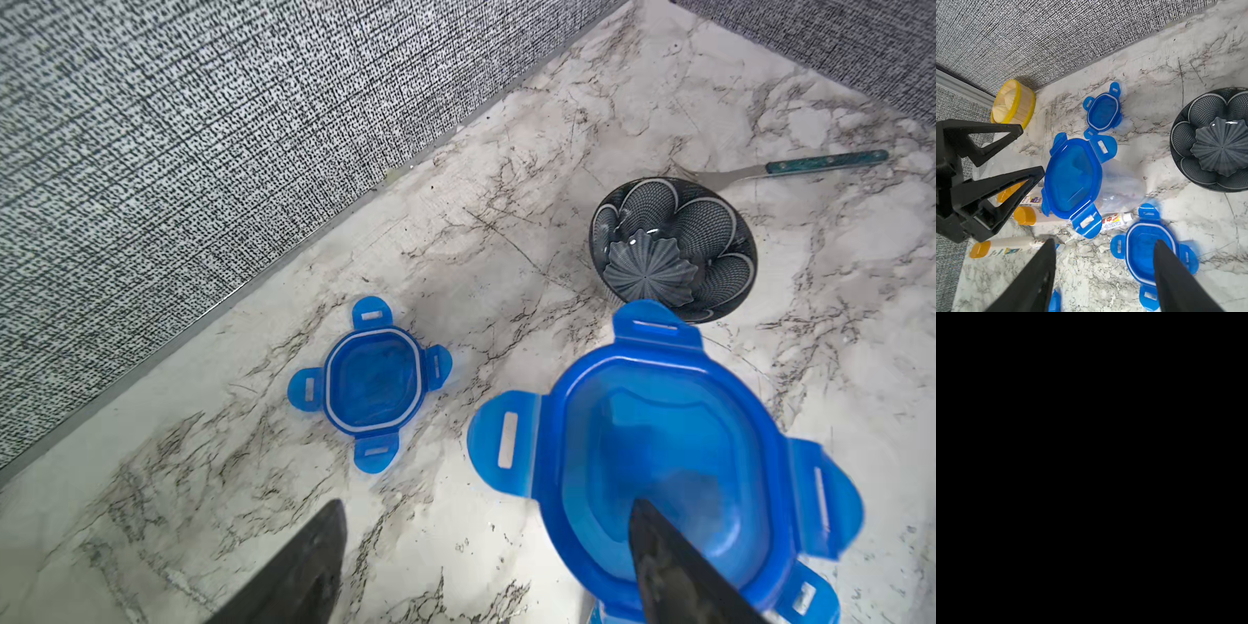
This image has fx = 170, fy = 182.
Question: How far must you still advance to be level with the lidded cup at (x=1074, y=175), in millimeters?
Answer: ~109 mm

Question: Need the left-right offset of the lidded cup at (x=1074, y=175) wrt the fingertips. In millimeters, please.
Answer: left: 37 mm

